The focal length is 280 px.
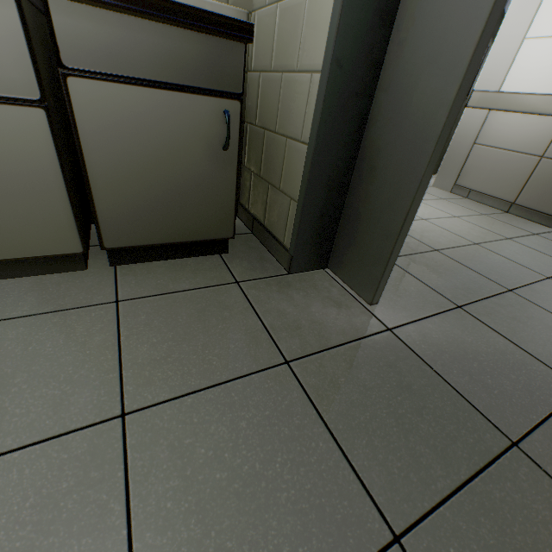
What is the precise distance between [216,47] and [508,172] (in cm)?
362

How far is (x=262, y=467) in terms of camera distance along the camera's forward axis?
673mm

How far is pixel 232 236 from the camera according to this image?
1.44m

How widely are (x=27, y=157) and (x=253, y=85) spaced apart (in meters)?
1.15

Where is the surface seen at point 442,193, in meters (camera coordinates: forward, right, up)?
(3.61, 2.17, 1.08)

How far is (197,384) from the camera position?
84 centimetres

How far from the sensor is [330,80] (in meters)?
1.00

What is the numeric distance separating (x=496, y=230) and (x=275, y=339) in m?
2.64

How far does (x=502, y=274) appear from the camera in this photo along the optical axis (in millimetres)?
1781

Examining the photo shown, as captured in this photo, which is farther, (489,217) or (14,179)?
(489,217)

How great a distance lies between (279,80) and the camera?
1.29 m

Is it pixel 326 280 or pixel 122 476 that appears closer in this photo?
pixel 122 476

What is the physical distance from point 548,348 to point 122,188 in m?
1.92

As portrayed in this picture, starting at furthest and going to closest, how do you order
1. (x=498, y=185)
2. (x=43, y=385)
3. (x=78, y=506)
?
(x=498, y=185) > (x=43, y=385) > (x=78, y=506)

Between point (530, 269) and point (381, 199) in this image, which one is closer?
point (381, 199)

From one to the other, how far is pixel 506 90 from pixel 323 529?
4.36m

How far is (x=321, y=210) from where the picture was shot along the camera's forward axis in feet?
4.29

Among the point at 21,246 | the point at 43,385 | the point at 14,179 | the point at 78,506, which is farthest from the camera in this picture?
the point at 21,246

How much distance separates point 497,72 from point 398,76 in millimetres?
3303

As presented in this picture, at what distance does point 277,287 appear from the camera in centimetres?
132

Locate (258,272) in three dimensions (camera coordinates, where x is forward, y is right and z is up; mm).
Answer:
(1413, -91, 20)

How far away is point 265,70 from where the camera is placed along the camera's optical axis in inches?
54.9

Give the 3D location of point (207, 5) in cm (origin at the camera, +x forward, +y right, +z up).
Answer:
(89, -22, 87)
